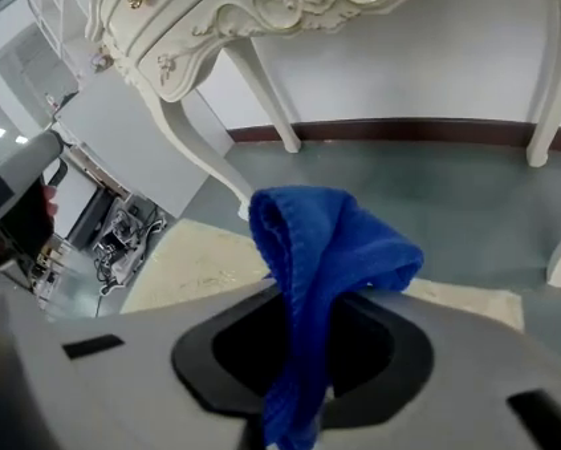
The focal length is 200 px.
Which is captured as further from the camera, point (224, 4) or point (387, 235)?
point (224, 4)

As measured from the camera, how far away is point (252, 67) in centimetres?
54.1

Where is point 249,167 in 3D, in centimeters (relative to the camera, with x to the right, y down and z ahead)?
(-16.3, -29.1, 100.5)

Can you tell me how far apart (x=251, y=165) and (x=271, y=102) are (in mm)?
403

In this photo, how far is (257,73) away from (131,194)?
1.447m

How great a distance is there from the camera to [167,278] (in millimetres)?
193

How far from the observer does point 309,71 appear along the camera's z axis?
56.0 cm

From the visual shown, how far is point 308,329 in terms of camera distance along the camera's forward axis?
0.092 meters

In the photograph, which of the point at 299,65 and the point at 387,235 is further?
the point at 299,65

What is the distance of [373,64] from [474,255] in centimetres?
62.7

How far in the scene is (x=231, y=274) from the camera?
0.530 ft

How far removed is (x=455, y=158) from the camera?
498mm

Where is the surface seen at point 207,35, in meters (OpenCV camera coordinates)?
(-0.098, -0.221, 0.169)

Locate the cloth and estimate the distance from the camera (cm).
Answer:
(325, 268), 9.2 cm

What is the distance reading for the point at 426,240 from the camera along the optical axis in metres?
0.481

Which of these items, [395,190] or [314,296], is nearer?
[314,296]

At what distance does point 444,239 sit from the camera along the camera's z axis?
451 mm

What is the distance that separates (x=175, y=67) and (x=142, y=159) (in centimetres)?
78.4
